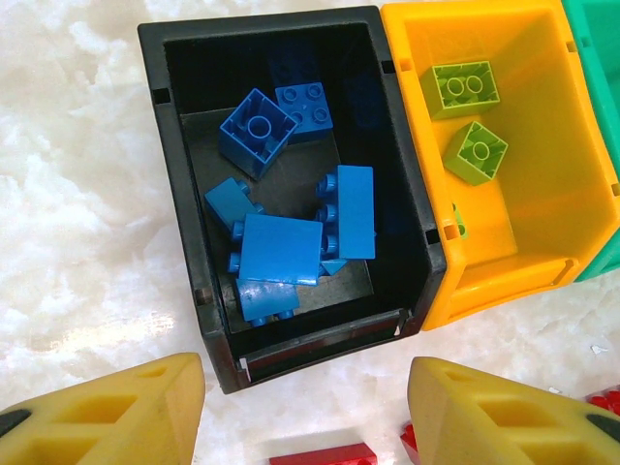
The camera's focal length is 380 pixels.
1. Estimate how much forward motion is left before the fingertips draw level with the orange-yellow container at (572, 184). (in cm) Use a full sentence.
Only counting the approach direction, the orange-yellow container at (572, 184) is forward of the fingertip plane by 15.7 centimeters.
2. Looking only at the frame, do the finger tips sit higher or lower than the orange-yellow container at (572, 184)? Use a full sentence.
In the frame, the finger tips appear lower than the orange-yellow container at (572, 184).
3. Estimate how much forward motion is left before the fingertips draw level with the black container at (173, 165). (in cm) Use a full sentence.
Only counting the approach direction, the black container at (173, 165) is forward of the fingertip plane by 9.1 centimeters.
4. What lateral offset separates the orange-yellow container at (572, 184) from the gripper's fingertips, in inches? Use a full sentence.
The sideways correction needed to align the end effector with the orange-yellow container at (572, 184) is 6.5 inches right.
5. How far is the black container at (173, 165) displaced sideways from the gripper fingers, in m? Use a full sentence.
Measured sideways from the fingers, the position of the black container at (173, 165) is 0.057 meters left.
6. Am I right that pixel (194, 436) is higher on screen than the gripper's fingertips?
No.
